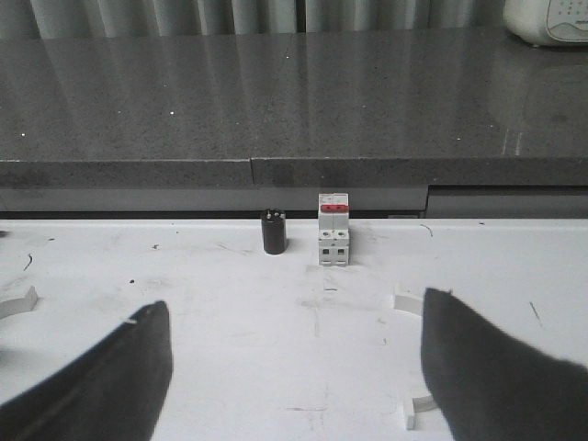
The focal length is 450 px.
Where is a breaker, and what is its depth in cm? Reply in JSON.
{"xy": [333, 206], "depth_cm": 51.7}
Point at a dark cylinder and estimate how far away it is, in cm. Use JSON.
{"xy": [272, 218], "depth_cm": 54.1}
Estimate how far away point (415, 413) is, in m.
0.380
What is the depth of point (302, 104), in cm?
71.0
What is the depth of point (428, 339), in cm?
11.4
